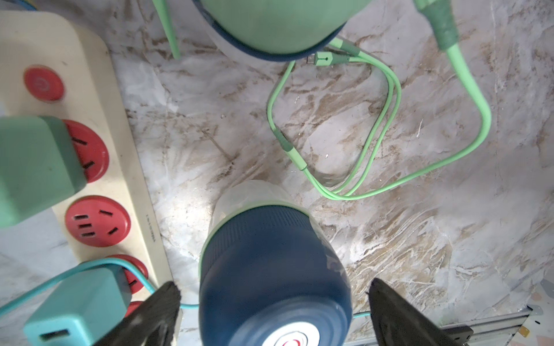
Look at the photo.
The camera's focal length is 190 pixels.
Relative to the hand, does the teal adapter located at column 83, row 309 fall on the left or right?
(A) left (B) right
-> (A) left
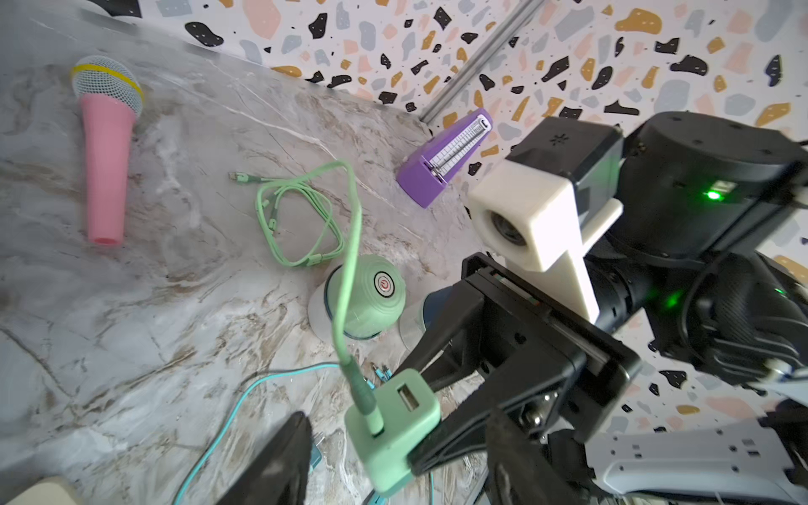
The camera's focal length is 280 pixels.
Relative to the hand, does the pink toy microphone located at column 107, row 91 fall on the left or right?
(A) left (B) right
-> (A) left
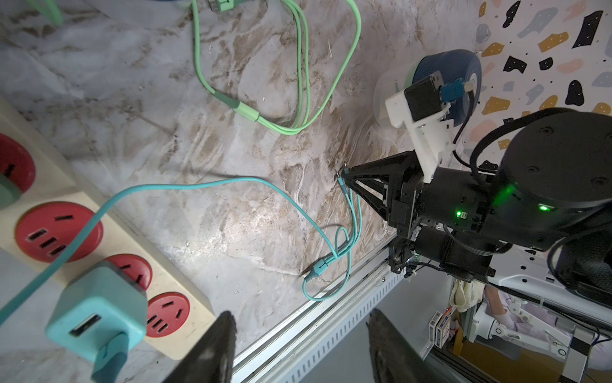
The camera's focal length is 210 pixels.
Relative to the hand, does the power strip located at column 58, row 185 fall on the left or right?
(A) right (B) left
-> (B) left
